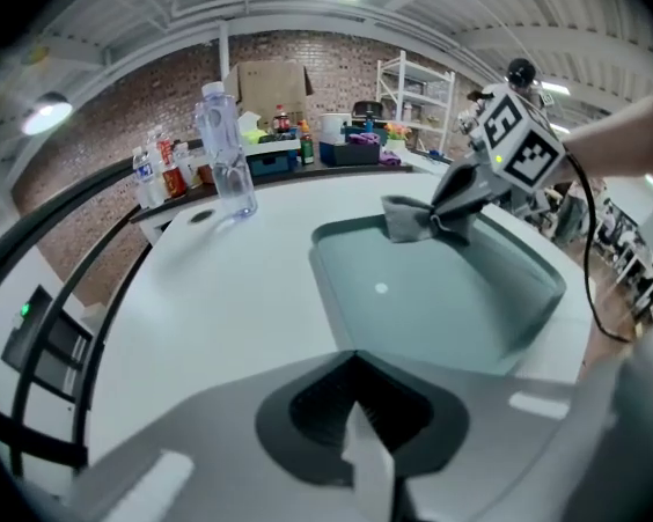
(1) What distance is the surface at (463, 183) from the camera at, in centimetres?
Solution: 20.5 cm.
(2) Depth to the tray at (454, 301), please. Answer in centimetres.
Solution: 14.6 cm.
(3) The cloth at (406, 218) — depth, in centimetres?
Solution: 23.2 cm.
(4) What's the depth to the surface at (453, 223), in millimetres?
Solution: 222 mm.
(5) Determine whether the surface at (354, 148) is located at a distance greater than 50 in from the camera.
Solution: No.
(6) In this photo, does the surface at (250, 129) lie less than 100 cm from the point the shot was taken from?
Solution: Yes.
